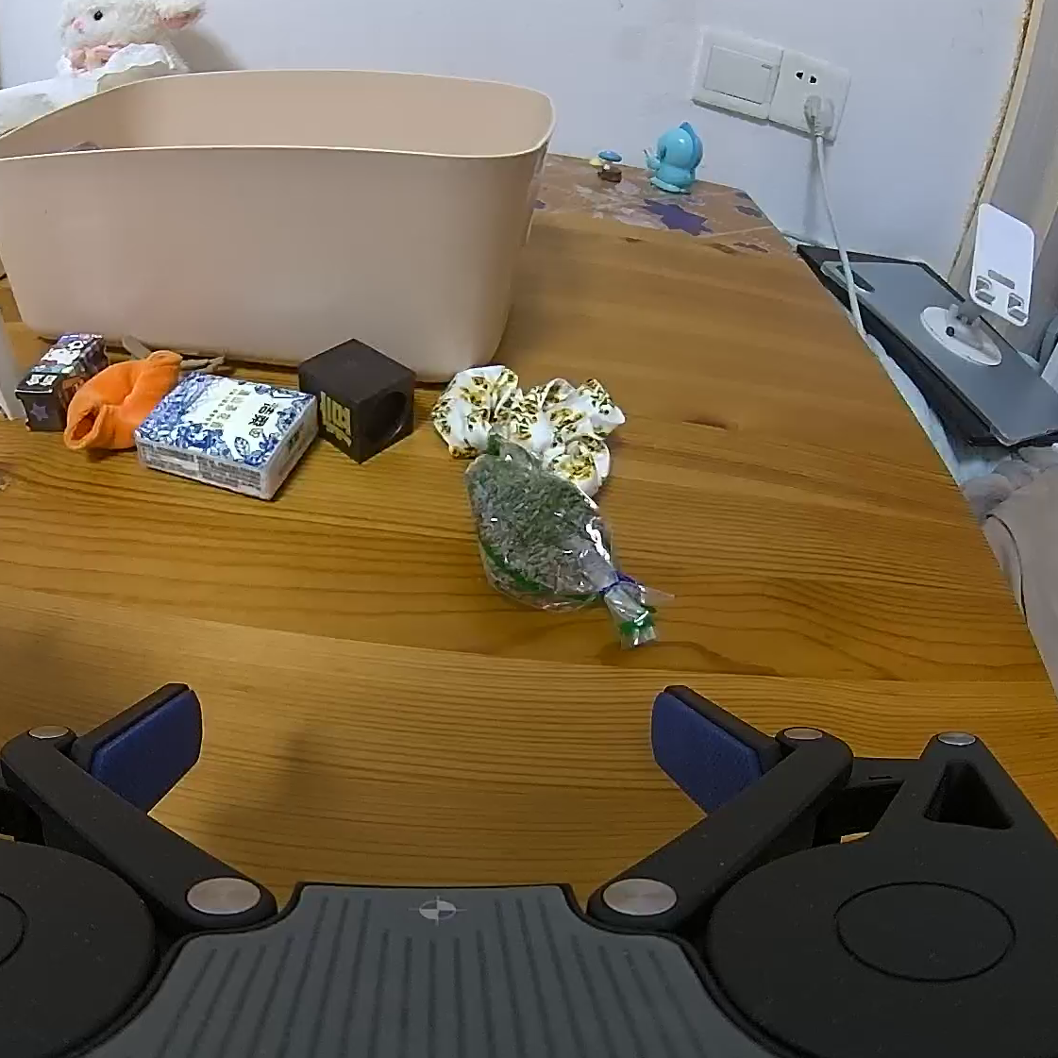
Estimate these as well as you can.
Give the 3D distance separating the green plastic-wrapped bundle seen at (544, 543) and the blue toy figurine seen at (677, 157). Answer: Best guess: 53.9 cm.
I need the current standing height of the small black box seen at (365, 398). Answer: It's 3.3 cm tall.
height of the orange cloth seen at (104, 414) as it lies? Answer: It's 2.8 cm tall.
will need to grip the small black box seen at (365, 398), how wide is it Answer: My estimate is 4.5 cm.
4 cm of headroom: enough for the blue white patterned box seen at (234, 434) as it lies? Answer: yep
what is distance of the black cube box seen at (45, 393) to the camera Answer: Estimated at 28.9 cm.
